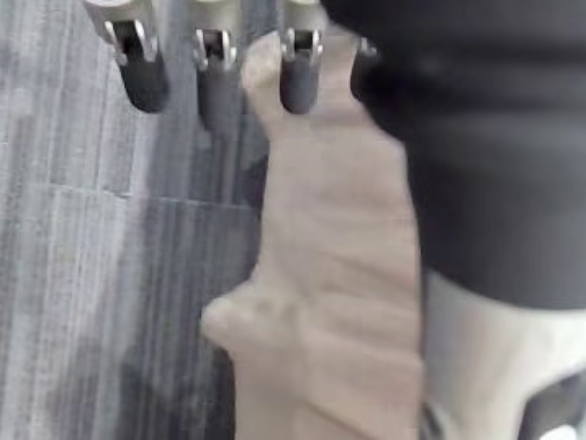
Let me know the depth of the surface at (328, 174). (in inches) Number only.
14.8
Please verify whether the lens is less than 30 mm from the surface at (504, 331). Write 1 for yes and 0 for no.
0
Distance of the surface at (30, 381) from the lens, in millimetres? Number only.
577
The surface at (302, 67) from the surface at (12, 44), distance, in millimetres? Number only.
523
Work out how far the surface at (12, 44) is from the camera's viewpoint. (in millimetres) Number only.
542
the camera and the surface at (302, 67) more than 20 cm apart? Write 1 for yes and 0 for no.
0
